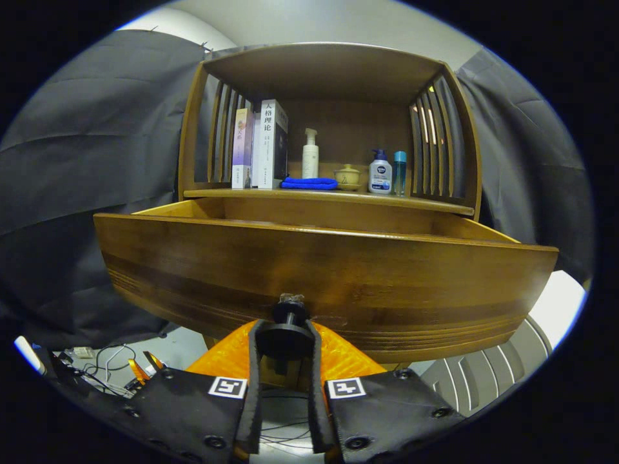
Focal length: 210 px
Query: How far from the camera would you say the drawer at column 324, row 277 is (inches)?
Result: About 5.7 inches
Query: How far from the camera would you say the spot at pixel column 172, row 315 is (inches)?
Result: About 7.0 inches
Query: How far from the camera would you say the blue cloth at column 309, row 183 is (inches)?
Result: About 19.8 inches
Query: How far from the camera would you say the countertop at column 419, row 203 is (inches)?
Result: About 12.1 inches
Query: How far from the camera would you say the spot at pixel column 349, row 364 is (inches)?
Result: About 3.2 inches
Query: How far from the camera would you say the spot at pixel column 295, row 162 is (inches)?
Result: About 25.4 inches
